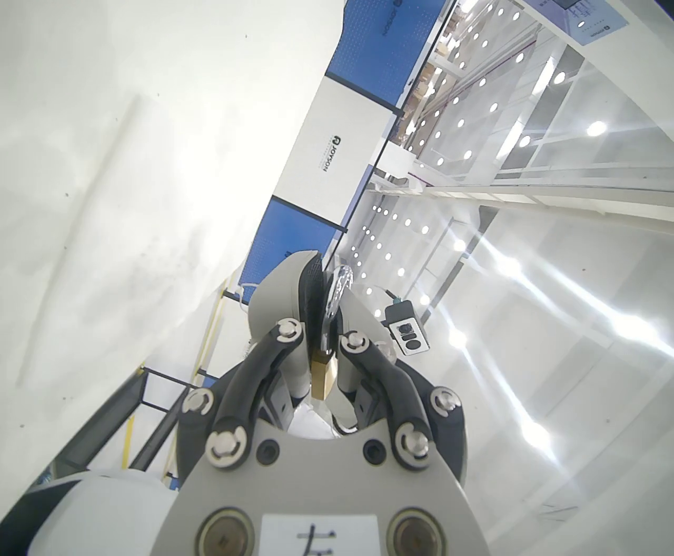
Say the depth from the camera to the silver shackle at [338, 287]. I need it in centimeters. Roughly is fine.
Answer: Around 12 cm.
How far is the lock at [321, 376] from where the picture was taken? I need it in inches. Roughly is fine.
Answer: The depth is 5 in.
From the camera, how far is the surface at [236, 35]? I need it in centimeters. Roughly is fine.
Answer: The camera is 19 cm from the surface at [236, 35].
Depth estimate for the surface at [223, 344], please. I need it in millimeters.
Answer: The camera is 3975 mm from the surface at [223, 344].
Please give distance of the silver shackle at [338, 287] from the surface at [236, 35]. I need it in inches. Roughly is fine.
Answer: About 9 in.
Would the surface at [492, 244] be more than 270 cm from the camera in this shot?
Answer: Yes.
